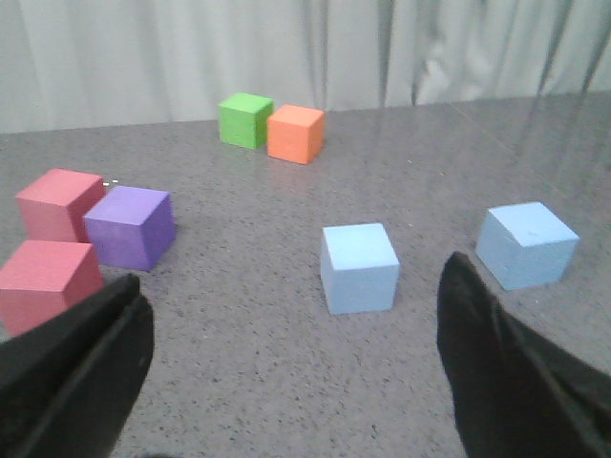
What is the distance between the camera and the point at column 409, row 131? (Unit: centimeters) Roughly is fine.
76 centimeters
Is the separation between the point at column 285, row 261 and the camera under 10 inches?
no
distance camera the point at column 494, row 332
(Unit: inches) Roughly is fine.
3 inches
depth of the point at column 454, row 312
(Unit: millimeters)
103 millimeters
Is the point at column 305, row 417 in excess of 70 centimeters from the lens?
no
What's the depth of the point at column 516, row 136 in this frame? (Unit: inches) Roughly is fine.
29 inches
